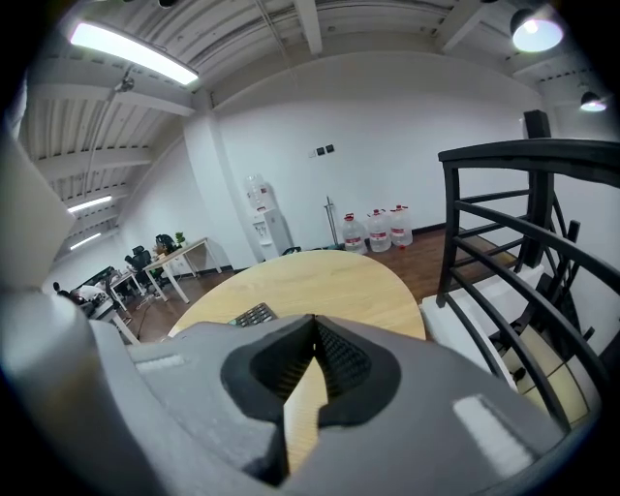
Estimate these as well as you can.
Operator: How far is the table at 329,282 away from the spot at 385,206 (feet)? Reply in plain English.
Robot: Approximately 5.6 feet.
Operator: Quick sanity check: the table at 329,282 more than 0.6 feet out from the camera?
Robot: yes
Operator: Give the depth of the spot at 271,205 relative to the camera. (in feet) Reply in plain English.
Robot: I'd estimate 5.8 feet.
Operator: What's the range from the camera to the spot at 289,249 (feet)? Reply in plain English.
Robot: The depth is 6.2 feet.
Operator: Tell me how far into the scene the spot at 385,206 sits, measured from the camera. (in feet) Reply in plain English.
Robot: It's roughly 5.6 feet from the lens.
Operator: As seen in the photo, which lies farther from the camera: the spot at 194,207 or the spot at 253,289? Reply in plain English.
Robot: Looks like the spot at 194,207.
